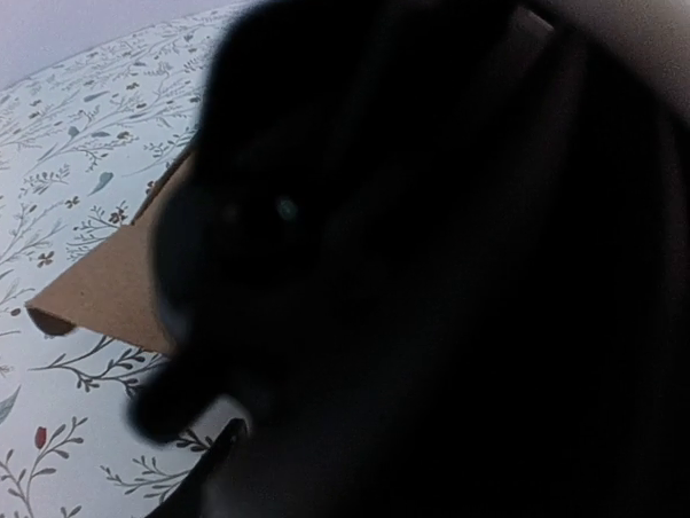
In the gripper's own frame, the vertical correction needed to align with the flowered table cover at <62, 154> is 3.1 cm up.
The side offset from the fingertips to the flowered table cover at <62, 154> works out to 23.3 cm left.
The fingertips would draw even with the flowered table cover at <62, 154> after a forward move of 23.6 cm.
